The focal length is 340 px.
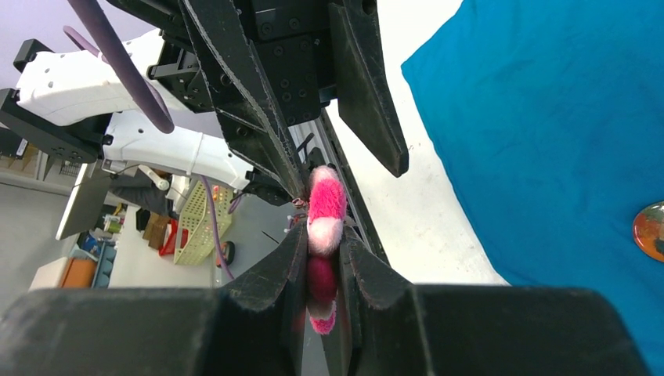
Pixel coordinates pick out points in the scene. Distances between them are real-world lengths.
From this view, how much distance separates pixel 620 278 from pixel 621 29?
0.691 feet

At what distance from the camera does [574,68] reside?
1.028 ft

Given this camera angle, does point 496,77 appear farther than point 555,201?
Yes

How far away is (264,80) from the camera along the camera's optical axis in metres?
0.149

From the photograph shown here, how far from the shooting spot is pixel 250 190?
0.534 m

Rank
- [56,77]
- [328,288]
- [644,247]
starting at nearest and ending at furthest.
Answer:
1. [328,288]
2. [644,247]
3. [56,77]

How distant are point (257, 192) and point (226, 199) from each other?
0.459 meters

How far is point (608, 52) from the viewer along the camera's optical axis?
0.293 m

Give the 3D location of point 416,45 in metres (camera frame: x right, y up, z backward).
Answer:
(0.132, 0.214, -0.513)

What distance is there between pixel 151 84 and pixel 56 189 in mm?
3138

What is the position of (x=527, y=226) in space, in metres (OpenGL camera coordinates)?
(0.182, -0.036, -0.311)

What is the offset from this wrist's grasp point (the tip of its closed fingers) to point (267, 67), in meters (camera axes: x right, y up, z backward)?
(-0.031, 0.083, -0.036)

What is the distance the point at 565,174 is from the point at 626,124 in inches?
2.20

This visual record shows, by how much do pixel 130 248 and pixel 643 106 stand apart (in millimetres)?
2957

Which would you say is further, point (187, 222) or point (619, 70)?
point (187, 222)

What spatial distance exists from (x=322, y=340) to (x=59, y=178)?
3035 millimetres

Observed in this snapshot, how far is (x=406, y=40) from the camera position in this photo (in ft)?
1.762

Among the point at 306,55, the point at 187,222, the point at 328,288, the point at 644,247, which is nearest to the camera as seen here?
the point at 328,288

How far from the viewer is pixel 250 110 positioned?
173 millimetres

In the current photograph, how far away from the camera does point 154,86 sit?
29.3 cm

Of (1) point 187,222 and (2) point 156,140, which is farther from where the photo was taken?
(1) point 187,222

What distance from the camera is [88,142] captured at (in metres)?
0.415

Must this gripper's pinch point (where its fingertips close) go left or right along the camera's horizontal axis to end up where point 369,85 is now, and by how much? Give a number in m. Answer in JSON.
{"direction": "right", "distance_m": 0.021}

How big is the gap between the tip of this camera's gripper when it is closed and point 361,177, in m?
0.398

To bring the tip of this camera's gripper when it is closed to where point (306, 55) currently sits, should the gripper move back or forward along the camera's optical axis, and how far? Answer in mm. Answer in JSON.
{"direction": "forward", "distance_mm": 39}

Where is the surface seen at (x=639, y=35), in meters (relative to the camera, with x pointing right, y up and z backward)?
(0.255, 0.125, -0.278)

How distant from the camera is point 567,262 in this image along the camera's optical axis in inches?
10.87
